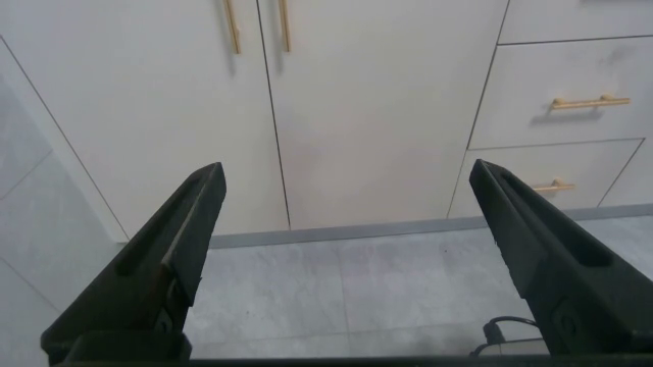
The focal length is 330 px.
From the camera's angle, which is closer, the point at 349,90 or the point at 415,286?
the point at 349,90

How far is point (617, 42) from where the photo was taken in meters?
0.578

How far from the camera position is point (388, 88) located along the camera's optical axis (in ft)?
1.944

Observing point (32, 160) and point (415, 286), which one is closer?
point (32, 160)

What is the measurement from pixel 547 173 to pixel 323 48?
615mm

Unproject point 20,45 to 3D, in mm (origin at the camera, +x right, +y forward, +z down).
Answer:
(-468, 494, -214)

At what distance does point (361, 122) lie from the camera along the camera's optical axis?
63.6 cm

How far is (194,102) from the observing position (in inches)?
22.74

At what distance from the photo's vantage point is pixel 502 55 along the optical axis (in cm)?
57.2

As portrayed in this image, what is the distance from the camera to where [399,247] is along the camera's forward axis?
0.912 meters

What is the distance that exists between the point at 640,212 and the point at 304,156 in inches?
41.82

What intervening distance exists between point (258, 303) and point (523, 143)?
70.4 centimetres

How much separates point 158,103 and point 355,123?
1.171 ft

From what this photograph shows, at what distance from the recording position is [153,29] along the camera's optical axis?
0.496 metres

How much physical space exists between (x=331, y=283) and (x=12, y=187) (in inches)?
25.64

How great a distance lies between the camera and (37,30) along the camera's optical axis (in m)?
0.483

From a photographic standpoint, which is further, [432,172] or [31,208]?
[432,172]

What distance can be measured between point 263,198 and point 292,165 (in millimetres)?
114

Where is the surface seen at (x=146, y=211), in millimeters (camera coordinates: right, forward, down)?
(-410, 741, 58)

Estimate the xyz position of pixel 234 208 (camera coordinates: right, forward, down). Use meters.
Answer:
(-0.214, 0.758, 0.052)

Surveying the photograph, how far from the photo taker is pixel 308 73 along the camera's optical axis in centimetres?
56.3
